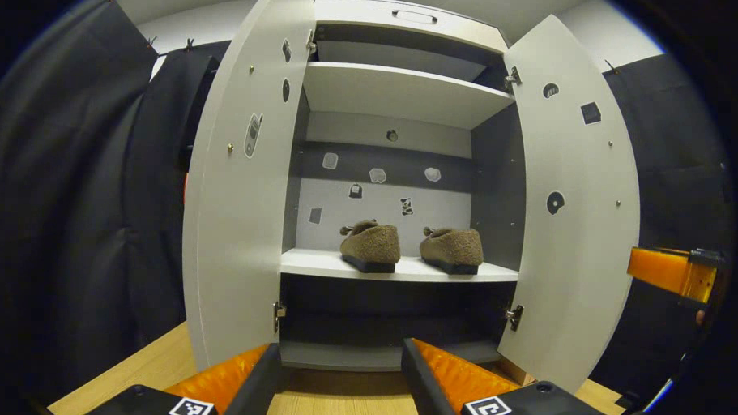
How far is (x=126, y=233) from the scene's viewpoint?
24.72 inches

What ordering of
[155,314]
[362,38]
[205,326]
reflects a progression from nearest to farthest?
[205,326] < [362,38] < [155,314]

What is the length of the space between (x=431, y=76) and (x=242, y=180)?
1.596 ft

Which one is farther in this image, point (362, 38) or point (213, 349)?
point (362, 38)

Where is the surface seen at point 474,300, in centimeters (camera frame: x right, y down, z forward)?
(31.1, 29.3, 65.9)

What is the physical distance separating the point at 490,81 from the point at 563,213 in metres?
0.483

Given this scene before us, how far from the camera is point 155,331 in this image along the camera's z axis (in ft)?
2.192

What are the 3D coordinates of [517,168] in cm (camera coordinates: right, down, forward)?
(34.9, -10.8, 53.2)

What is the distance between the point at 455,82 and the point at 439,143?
263mm

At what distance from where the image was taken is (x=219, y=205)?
7.59 inches

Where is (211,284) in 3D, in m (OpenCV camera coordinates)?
(-0.131, 0.072, 0.179)

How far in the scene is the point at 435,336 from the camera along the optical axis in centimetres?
58.7

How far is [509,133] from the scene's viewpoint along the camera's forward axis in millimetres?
556

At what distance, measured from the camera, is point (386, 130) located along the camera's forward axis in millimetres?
730

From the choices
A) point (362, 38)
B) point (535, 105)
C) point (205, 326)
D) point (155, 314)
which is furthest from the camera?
point (155, 314)

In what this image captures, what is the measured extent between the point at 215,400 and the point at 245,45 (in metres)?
0.297

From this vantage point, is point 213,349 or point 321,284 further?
point 321,284

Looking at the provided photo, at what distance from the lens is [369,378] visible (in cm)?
51.8

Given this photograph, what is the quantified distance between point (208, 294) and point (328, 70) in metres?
0.542

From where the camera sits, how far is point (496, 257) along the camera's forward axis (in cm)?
59.2

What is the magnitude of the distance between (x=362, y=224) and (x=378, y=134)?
1.148 feet

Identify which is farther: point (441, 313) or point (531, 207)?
point (441, 313)

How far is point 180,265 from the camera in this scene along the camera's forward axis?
0.809 metres
